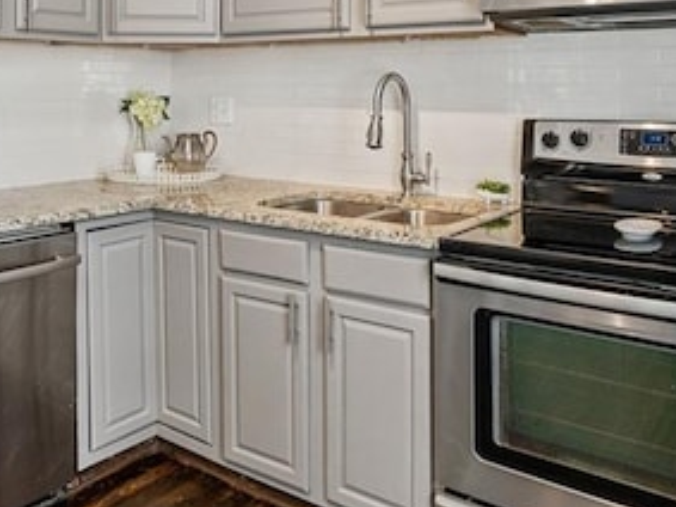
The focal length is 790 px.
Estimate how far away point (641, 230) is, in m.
1.944
